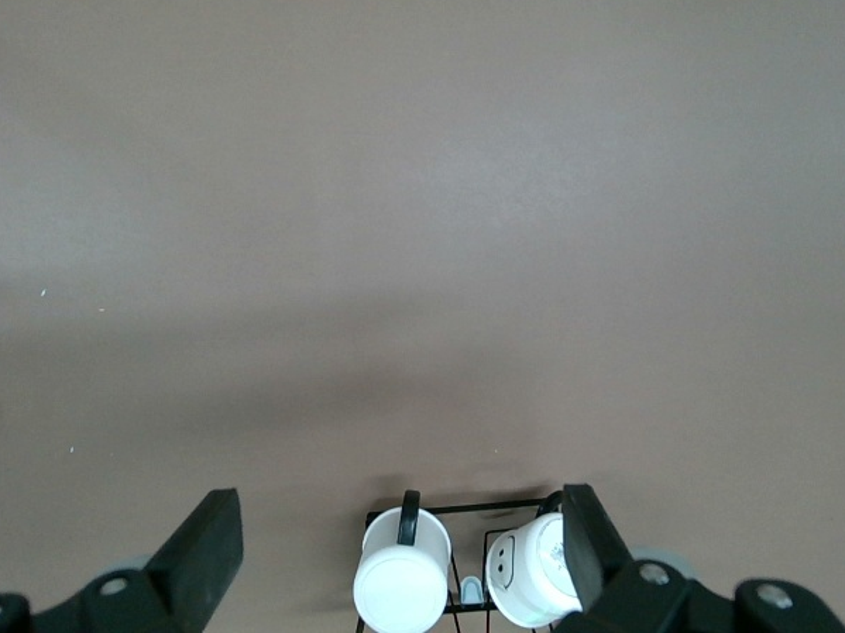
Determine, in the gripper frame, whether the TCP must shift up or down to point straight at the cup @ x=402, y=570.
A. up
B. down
B

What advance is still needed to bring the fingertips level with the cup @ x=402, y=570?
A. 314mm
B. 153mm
A

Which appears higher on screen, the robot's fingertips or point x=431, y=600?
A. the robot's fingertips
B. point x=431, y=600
A

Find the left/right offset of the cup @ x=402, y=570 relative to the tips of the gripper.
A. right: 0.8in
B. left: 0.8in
B

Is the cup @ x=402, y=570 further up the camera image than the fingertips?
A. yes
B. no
B

